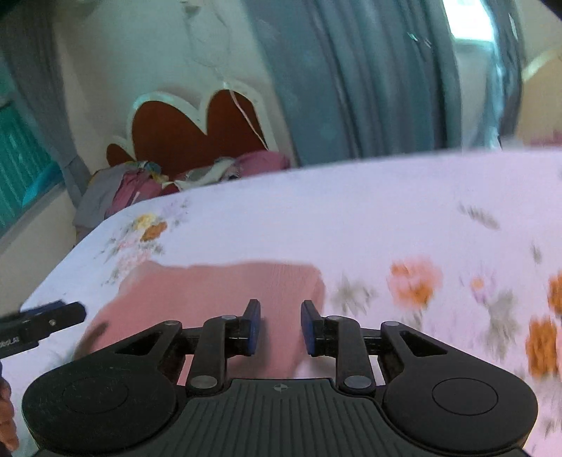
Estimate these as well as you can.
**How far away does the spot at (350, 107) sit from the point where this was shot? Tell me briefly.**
The depth of the spot at (350, 107) is 105.1 cm.

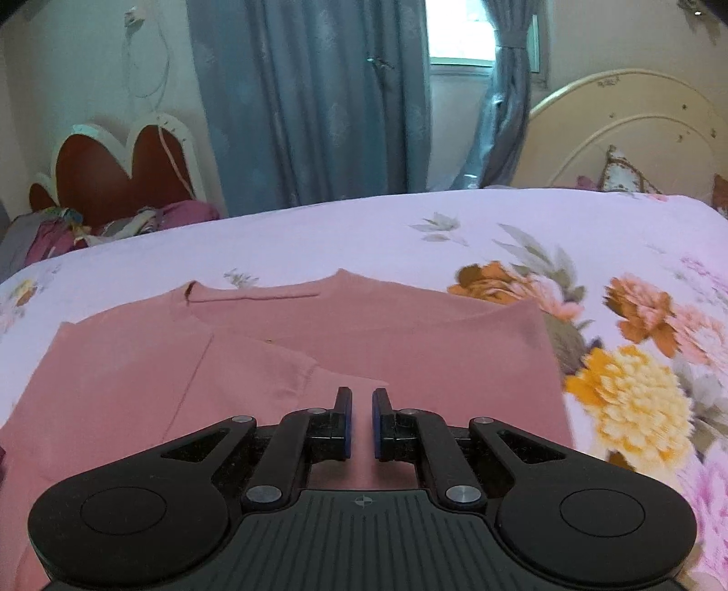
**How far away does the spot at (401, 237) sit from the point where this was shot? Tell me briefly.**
The depth of the spot at (401, 237) is 36.0 cm.

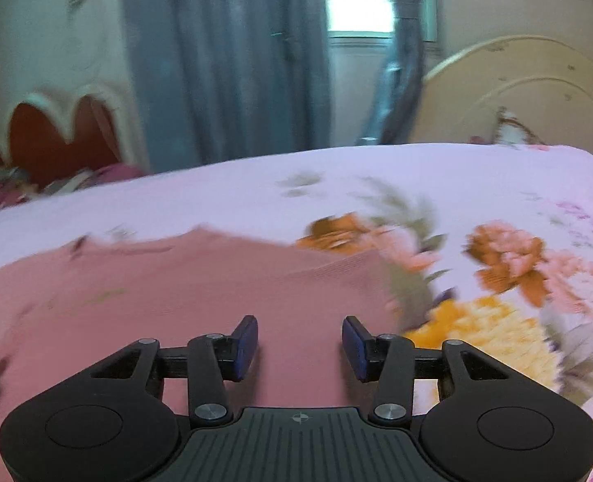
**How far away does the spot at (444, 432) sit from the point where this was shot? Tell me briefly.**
The depth of the spot at (444, 432) is 4.6 cm.

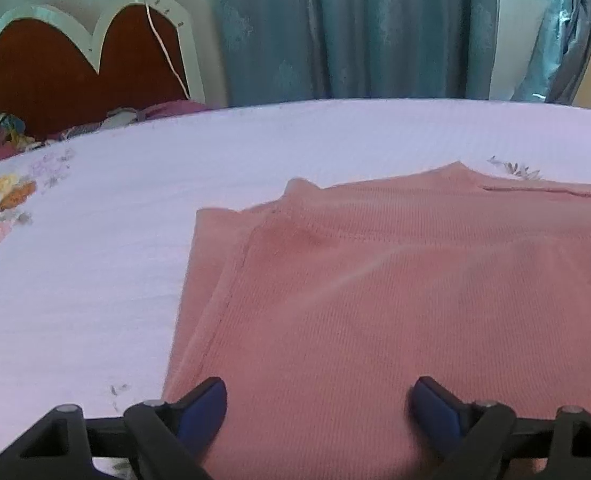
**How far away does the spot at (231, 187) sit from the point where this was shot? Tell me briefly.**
The depth of the spot at (231, 187) is 30.8 cm.

